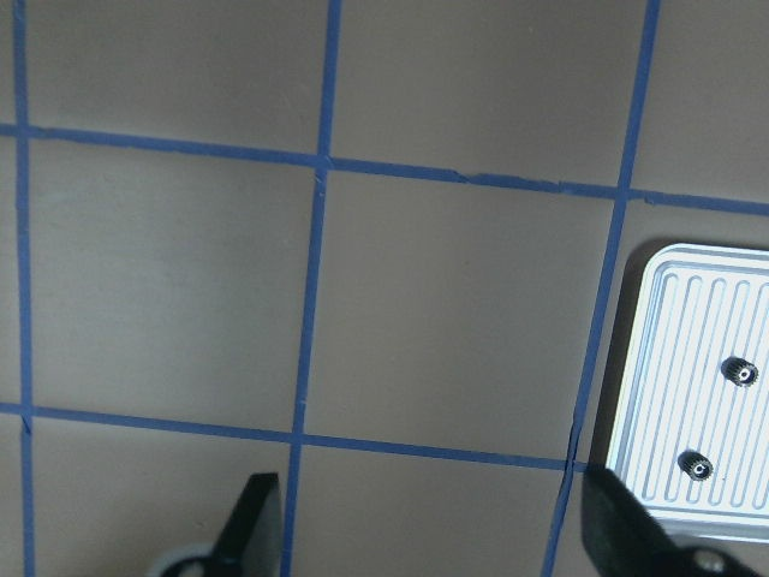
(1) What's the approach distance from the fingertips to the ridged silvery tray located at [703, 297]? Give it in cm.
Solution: about 30.2 cm
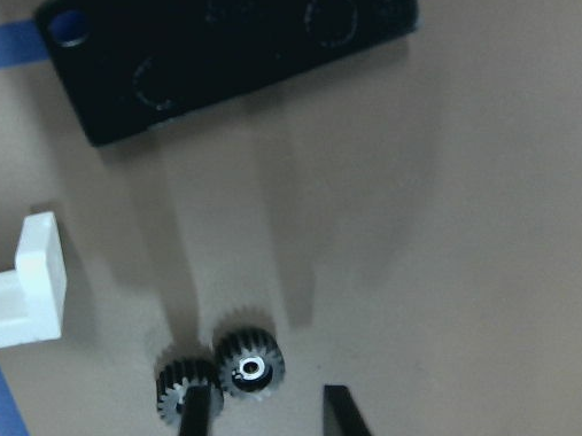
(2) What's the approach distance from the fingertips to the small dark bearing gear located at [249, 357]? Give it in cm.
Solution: about 0.9 cm
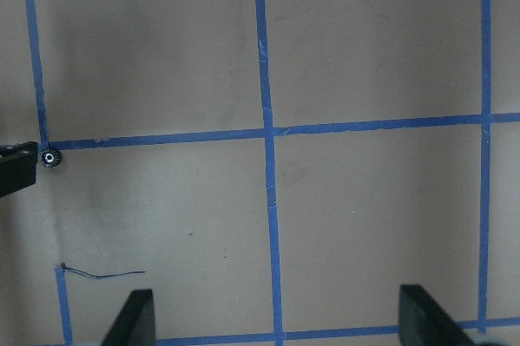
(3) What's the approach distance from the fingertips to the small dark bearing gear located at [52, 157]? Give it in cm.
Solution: about 28.3 cm
